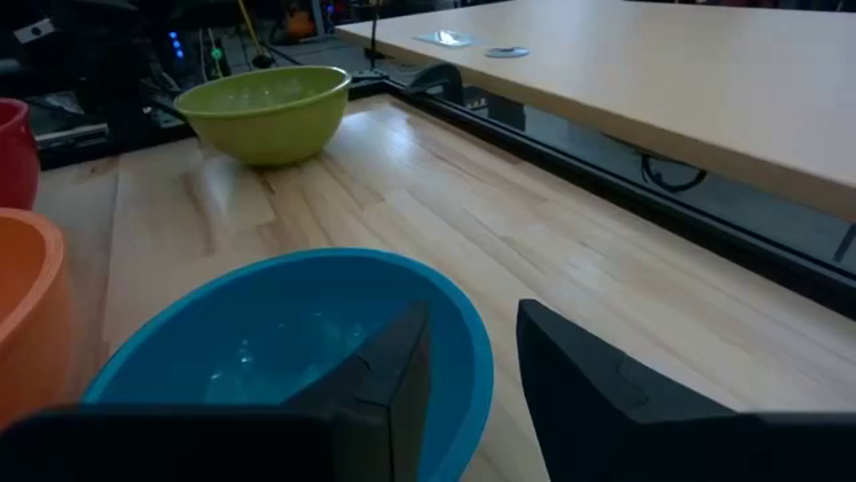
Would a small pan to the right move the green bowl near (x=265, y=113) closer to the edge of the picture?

yes

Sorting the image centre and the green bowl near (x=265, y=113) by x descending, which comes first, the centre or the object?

the centre

